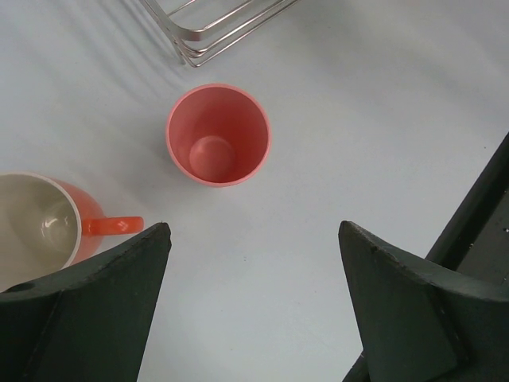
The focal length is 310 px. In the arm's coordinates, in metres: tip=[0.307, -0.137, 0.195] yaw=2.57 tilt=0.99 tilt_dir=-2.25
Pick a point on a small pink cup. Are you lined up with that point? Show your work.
Small pink cup: at (218, 129)
Spot straight below the gripper: (226, 228)
Offset right in the picture ≈ -0.010 m
Offset up in the picture ≈ 0.099 m
Picture right, in the arm's axes = (cos(yaw), sin(yaw)) = (cos(2.57), sin(2.57)) = (-0.841, 0.541)
Picture up, in the arm's axes = (-sin(yaw), cos(yaw)) = (-0.541, -0.841)
Move = offset right · picture right + offset up · picture up = -0.010 · (-0.841, 0.541) + 0.099 · (-0.541, -0.841) = (-0.045, -0.089) m
Goal = tip + move = (0.307, -0.137) + (-0.045, -0.089) = (0.262, -0.226) m
Distance to move = √((-0.045)² + (-0.089)²) = 0.100 m
Lined up (within 0.02 m)? 0.100 ≥ 0.02, so no
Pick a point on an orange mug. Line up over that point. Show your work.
Orange mug: at (53, 226)
Spot straight below the gripper: (226, 228)
Offset right in the picture ≈ -0.167 m
Offset up in the picture ≈ 0.002 m
Picture right, in the arm's axes = (cos(yaw), sin(yaw)) = (cos(2.57), sin(2.57)) = (-0.841, 0.541)
Picture up, in the arm's axes = (-sin(yaw), cos(yaw)) = (-0.541, -0.841)
Move = offset right · picture right + offset up · picture up = -0.167 · (-0.841, 0.541) + 0.002 · (-0.541, -0.841) = (0.139, -0.092) m
Goal = tip + move = (0.307, -0.137) + (0.139, -0.092) = (0.446, -0.229) m
Distance to move = √(0.139² + (-0.092)²) = 0.167 m
Lined up before the move (within 0.02 m)? 0.167 ≥ 0.02, so no
